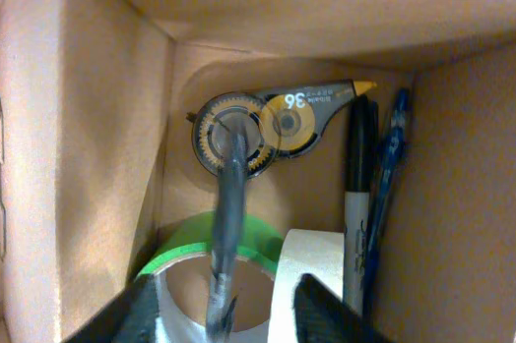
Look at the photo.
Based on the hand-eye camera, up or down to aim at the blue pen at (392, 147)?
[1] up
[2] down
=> [1]
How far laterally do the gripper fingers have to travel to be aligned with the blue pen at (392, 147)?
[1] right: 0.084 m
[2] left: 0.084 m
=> [1]
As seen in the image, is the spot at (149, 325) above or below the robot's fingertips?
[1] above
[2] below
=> [2]
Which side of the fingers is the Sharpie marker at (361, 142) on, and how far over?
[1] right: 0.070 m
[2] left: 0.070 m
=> [1]
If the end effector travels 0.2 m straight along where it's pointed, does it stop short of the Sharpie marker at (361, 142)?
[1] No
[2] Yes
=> [1]
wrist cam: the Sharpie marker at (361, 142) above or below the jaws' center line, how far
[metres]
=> Up: 0.014 m.
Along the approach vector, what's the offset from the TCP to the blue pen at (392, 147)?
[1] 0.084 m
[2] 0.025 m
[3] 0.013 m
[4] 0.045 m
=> [1]
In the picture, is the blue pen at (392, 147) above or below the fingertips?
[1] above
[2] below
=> [1]
